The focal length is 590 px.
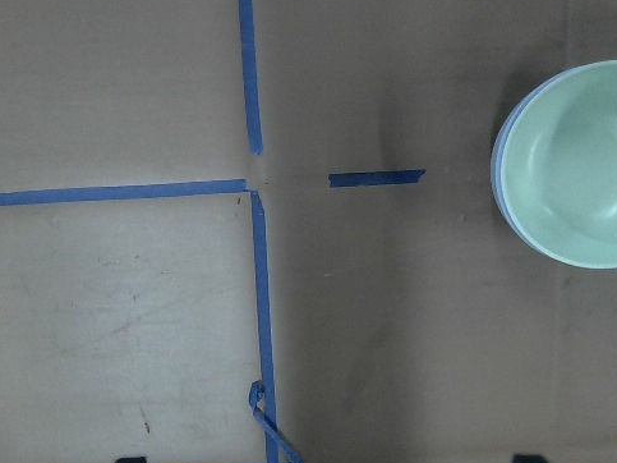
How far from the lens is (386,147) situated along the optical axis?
1.497 ft

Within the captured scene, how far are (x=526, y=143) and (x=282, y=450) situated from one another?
1.035ft

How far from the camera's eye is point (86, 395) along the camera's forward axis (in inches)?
18.71

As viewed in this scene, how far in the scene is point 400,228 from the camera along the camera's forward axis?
46.8 centimetres

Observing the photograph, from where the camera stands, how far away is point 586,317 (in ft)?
1.608

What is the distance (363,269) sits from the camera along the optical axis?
471 mm

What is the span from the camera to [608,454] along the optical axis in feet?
1.679

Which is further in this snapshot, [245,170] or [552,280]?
[552,280]

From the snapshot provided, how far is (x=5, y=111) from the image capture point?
43.4 cm

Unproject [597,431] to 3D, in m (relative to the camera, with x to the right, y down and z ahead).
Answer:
(0.246, 0.171, 0.507)

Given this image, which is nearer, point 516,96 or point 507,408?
point 516,96

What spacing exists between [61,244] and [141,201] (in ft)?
0.233

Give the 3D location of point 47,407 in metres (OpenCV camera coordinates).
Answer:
(-0.214, 0.144, 0.475)

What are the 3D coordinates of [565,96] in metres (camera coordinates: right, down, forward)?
(0.186, -0.098, 0.436)

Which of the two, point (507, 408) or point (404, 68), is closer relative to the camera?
point (404, 68)

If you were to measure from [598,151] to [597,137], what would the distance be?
1.1cm

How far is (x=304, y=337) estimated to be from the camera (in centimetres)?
47.8

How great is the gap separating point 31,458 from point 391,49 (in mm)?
439

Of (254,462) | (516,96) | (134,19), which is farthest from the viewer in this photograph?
(254,462)

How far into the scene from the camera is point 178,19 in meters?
0.431

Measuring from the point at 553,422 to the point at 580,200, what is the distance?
0.624 ft

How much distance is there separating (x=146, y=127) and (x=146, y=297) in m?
0.132

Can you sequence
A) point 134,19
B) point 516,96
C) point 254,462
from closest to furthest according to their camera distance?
point 134,19 → point 516,96 → point 254,462
